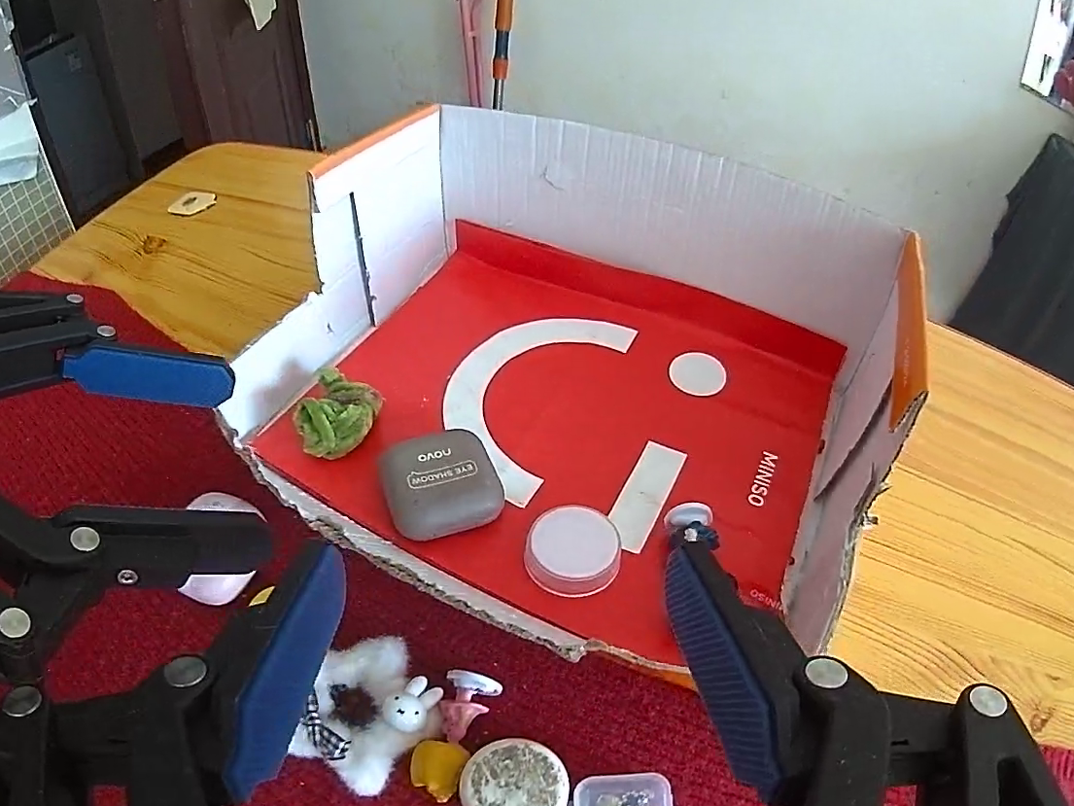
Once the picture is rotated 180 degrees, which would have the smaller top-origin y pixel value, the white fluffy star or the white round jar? the white fluffy star
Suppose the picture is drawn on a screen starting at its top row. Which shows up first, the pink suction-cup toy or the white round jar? the white round jar
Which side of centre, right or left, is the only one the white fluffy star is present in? left
